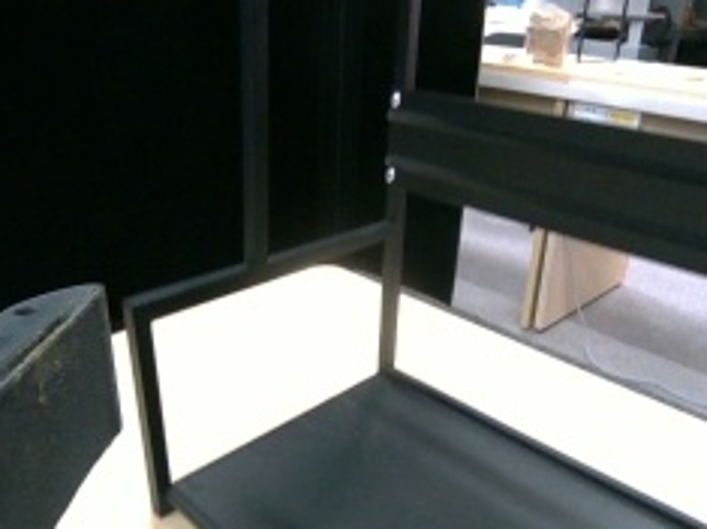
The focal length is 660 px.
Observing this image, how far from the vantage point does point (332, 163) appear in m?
1.53

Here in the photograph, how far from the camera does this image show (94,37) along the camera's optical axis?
4.011ft

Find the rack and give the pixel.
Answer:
(392, 247)

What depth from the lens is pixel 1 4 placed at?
109.2 centimetres

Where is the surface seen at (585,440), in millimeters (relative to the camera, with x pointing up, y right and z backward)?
(-123, 162, -453)

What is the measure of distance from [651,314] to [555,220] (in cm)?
191.0

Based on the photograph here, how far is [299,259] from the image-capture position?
1.307ft

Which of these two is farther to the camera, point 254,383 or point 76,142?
point 76,142

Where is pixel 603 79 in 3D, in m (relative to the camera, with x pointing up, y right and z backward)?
(0.463, 0.625, -1.620)

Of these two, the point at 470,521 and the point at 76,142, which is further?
the point at 76,142

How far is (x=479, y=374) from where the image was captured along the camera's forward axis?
1.728 feet

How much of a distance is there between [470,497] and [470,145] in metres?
0.21

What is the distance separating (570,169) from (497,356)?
0.25m

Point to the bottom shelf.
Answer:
[452, 518]

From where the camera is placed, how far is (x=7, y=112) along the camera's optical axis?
1.16m

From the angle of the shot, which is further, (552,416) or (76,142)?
(76,142)

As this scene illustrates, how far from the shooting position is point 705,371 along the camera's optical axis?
1.74m

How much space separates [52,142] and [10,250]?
0.715 feet

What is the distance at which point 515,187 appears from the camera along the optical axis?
36.9cm
